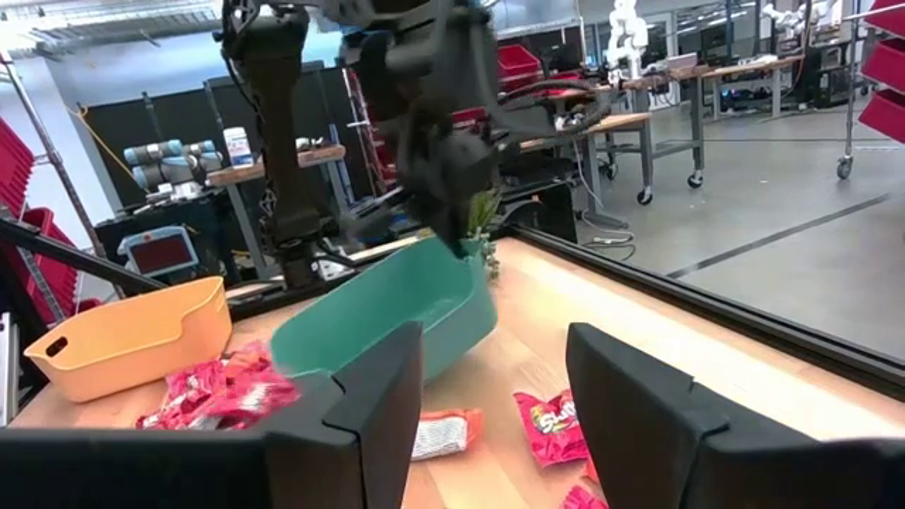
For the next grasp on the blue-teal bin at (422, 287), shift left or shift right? left
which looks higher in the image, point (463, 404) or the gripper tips the gripper tips
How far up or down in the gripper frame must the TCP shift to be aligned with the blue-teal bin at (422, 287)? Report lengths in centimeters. down: 16.0 cm
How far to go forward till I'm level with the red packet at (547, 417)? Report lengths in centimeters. 17.8 cm
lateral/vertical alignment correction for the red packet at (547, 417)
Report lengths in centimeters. right: 5.8 cm, down: 17.3 cm
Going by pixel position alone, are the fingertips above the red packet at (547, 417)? yes
